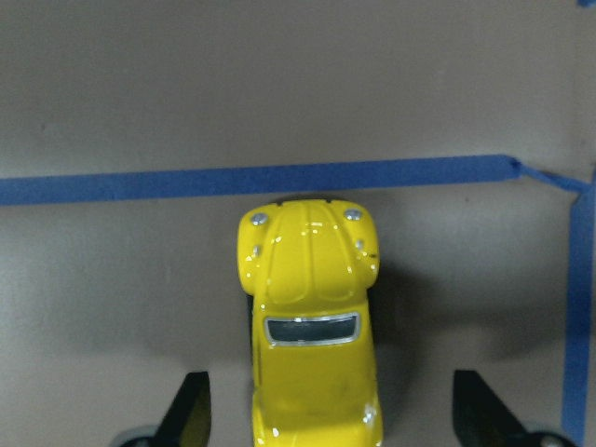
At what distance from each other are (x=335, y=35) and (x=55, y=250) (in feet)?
0.438

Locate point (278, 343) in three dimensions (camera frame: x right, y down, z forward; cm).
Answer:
(-0.7, 3.9, 13.9)

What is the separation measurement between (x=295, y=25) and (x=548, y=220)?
4.79 inches

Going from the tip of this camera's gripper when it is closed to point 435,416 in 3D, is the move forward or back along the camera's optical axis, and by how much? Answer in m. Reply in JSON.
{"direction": "forward", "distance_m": 0.019}

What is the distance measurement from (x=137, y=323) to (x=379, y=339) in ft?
0.319

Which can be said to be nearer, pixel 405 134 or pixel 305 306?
pixel 305 306

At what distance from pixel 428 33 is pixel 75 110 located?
133 millimetres

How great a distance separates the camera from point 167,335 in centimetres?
17.2

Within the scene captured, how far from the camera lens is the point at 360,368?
5.44 inches

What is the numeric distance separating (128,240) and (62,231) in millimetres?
25

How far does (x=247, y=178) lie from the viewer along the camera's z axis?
0.539ft

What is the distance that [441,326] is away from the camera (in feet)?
0.571

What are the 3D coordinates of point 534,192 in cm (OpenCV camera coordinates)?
(9.0, -1.2, 16.6)

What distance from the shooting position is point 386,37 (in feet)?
0.515

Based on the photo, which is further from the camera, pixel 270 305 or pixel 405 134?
pixel 405 134

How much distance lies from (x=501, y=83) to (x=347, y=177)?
2.62 inches

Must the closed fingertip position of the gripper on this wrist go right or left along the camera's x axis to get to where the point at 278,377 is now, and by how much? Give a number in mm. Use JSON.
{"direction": "left", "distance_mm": 19}

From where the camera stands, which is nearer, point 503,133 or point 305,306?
point 305,306

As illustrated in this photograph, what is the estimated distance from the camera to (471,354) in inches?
6.92

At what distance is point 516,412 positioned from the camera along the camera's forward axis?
0.590ft

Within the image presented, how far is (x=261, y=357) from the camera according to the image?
0.460 feet

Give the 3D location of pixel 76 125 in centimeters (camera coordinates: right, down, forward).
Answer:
(-8.3, -3.6, 15.9)

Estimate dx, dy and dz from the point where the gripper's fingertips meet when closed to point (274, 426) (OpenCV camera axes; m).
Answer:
(-0.021, 0.007, -0.021)

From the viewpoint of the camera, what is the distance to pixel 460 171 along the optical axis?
165 millimetres

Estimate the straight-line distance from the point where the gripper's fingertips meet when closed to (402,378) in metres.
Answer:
0.034
